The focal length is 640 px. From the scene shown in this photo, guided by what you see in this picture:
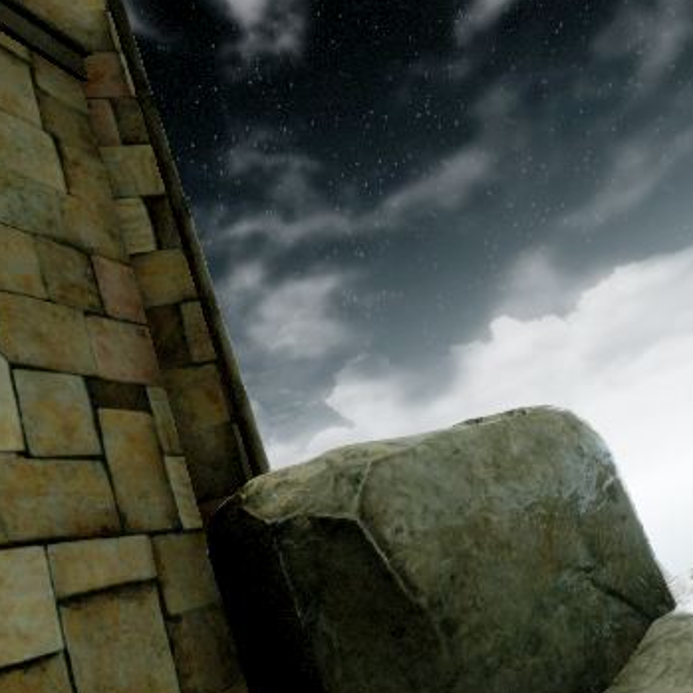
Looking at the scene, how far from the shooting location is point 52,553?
8.90ft

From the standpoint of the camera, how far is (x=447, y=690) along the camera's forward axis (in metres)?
2.63

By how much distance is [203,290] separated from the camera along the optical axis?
4068mm

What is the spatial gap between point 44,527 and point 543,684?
7.53ft

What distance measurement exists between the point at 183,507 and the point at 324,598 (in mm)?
1071

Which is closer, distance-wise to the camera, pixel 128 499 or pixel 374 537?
pixel 374 537

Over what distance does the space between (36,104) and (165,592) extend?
3.01 meters

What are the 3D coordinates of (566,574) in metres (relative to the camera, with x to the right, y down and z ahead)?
(1.15, 1.18, 3.13)

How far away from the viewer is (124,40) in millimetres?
4846

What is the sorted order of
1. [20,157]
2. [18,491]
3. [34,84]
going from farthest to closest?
[34,84], [20,157], [18,491]

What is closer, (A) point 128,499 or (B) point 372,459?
(B) point 372,459

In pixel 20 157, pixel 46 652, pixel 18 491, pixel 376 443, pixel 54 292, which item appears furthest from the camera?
pixel 20 157

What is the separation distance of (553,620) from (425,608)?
0.75 meters

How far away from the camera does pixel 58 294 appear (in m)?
3.47

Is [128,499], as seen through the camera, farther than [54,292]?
No

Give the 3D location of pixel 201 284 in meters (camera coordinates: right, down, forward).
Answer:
(-0.88, -0.37, 4.08)

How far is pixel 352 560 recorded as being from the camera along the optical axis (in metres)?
2.72

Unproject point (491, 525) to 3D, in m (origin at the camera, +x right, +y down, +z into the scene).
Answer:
(0.71, 0.87, 2.99)

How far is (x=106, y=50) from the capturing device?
483 cm

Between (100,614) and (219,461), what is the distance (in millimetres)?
1088

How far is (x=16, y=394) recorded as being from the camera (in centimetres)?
296

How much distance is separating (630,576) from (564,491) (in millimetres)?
640

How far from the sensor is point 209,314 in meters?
4.01
